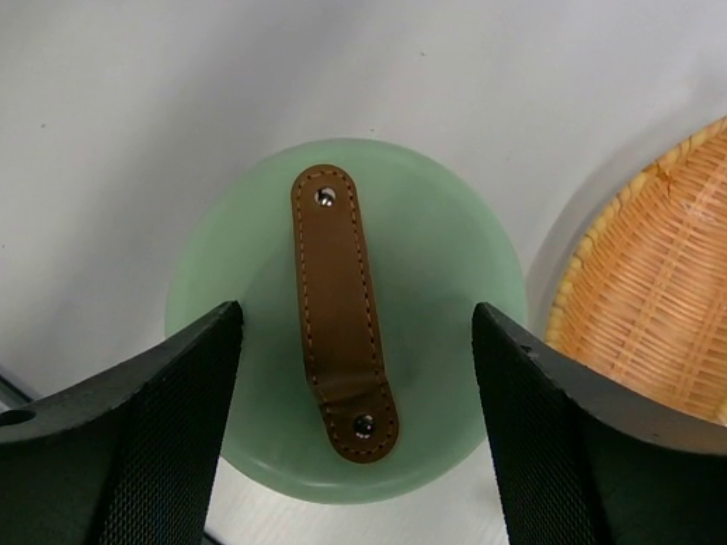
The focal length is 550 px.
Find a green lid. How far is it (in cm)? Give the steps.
Location: (242, 235)
Endpoints: (282, 492), (400, 148)
Size in pixels = √((400 − 282)² + (492 − 148)²) = 364 px
Actual size ≈ 10.9 cm
Depth = focal length × actual size / size in pixels = 550 × 10.9 / 364 = 16.5 cm
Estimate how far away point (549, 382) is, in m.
0.093
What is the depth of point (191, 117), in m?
0.346
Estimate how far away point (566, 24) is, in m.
0.351
